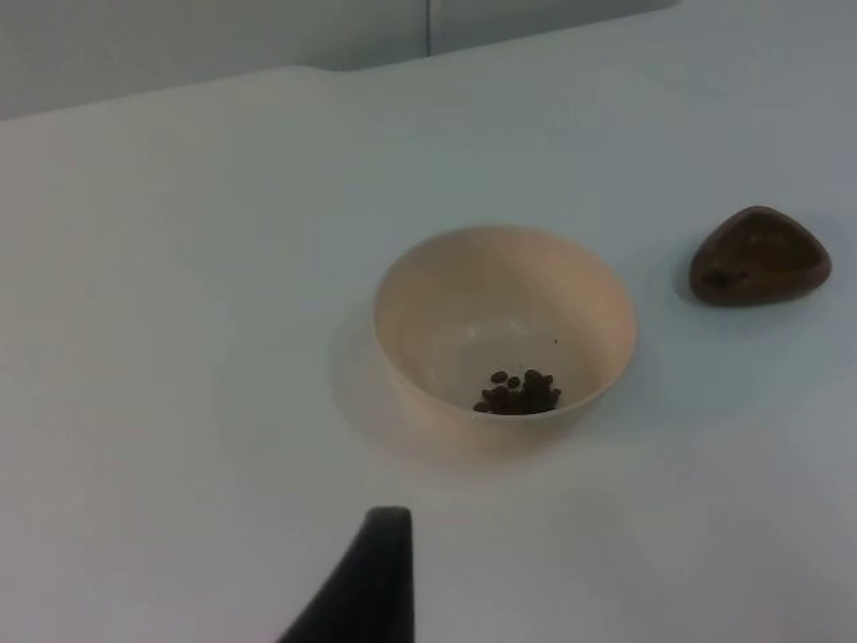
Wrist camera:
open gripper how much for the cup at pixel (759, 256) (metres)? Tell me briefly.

The span of the cup at pixel (759, 256) from edge to edge is 0.092 metres.

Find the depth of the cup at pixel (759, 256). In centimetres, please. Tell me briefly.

From where the picture was taken, the cup at pixel (759, 256) is about 56.2 centimetres away.

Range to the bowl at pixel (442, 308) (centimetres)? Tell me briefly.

Along the camera's viewing axis, the bowl at pixel (442, 308) is 50.7 centimetres out.

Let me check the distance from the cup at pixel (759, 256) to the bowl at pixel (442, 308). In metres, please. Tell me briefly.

The distance from the cup at pixel (759, 256) to the bowl at pixel (442, 308) is 0.226 metres.

